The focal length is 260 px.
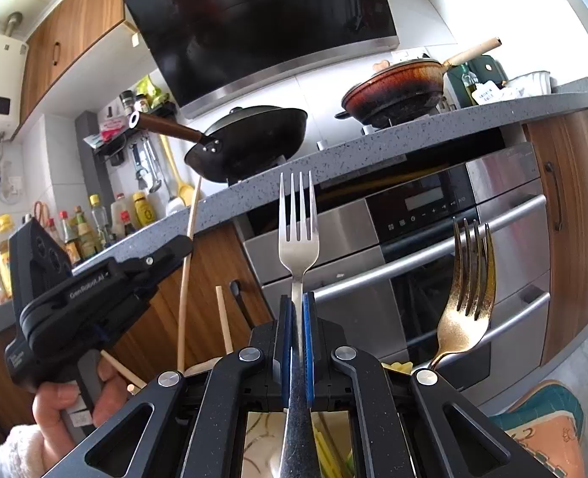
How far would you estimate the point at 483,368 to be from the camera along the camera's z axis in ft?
1.375

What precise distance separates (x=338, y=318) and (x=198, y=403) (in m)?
0.374

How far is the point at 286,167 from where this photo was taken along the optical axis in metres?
0.352

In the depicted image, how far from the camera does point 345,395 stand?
6.6 cm

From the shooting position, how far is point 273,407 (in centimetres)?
6.8

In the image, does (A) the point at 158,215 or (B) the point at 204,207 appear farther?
(A) the point at 158,215

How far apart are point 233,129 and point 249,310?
0.379m

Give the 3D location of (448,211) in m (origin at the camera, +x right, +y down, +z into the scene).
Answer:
(0.251, -0.044, 0.373)

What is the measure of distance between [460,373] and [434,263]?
274mm

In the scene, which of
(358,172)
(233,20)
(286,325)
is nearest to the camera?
(286,325)

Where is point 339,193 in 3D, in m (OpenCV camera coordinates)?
(0.080, -0.080, 0.455)

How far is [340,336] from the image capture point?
9.3 cm

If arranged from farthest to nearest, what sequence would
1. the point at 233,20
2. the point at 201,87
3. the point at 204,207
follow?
the point at 201,87
the point at 233,20
the point at 204,207

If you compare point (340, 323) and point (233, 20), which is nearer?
point (340, 323)

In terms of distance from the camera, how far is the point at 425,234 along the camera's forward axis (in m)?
0.383

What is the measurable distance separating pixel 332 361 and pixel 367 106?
0.661m

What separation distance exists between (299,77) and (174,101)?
0.511 meters

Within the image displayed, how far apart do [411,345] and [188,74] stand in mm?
1050

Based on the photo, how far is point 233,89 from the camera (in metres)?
0.838

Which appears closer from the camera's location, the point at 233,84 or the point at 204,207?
the point at 204,207

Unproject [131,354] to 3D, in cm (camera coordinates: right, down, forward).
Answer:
(-36.9, 26.1, 46.9)

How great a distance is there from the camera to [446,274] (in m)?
0.393

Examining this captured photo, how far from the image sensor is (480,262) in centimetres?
9.0
